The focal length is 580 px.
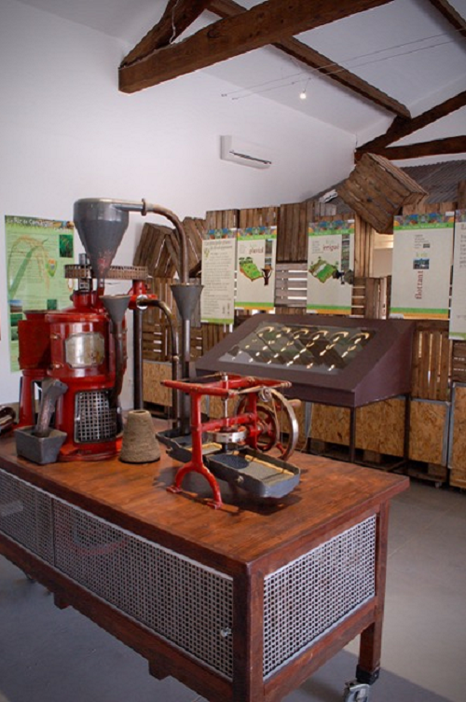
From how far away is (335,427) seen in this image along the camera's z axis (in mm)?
5039

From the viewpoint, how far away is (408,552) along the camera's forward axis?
3.45 meters

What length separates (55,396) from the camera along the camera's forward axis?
227cm

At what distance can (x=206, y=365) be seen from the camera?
472 cm

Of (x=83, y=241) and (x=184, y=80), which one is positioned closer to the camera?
(x=83, y=241)

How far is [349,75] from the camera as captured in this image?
8.24 m

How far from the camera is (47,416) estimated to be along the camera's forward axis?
227cm

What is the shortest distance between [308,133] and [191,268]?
14.3 feet

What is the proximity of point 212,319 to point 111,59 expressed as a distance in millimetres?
3102

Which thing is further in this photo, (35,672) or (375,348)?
(375,348)

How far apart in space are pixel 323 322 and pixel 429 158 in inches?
258

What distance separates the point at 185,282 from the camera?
2318 mm

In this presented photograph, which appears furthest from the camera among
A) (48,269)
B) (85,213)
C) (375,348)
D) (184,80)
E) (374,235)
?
(184,80)

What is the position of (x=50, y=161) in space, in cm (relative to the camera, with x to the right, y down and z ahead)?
(-183, -190, 582)

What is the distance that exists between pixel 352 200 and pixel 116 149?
2.96 metres

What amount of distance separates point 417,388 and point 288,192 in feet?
17.5

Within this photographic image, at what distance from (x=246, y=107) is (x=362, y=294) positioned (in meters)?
4.40

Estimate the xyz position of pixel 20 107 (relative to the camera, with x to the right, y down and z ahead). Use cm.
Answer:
(-202, -231, 551)

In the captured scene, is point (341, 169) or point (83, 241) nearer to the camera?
point (83, 241)

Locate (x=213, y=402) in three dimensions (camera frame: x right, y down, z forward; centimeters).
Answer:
(-19, 51, 578)

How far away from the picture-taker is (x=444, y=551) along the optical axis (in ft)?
11.3

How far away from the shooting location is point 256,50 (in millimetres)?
7234

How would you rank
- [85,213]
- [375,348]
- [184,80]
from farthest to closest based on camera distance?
[184,80]
[375,348]
[85,213]
